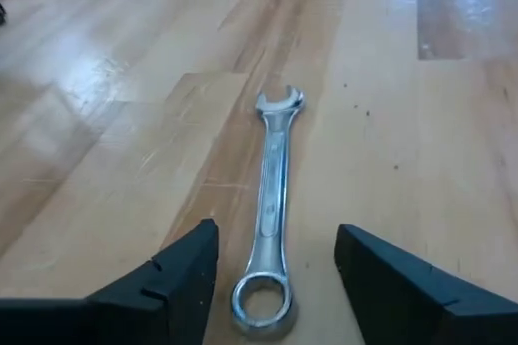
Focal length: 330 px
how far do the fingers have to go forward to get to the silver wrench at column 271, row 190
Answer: around 0.020 meters
